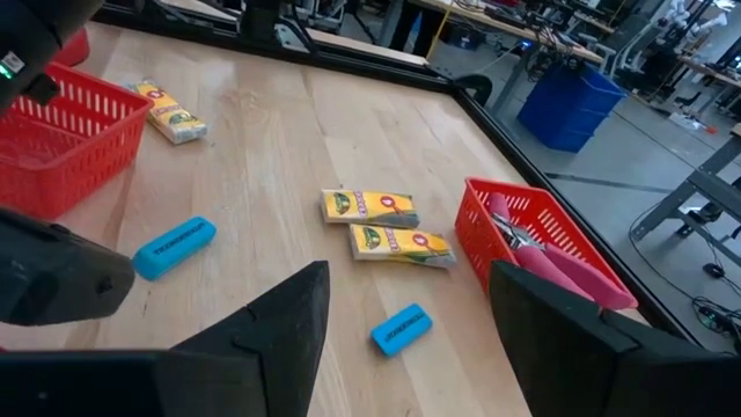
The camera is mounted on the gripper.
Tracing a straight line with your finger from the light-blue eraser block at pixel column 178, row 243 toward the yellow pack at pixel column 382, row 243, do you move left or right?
right
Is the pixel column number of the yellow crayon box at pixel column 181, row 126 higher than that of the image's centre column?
no
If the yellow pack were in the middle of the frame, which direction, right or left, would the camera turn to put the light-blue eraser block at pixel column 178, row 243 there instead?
left
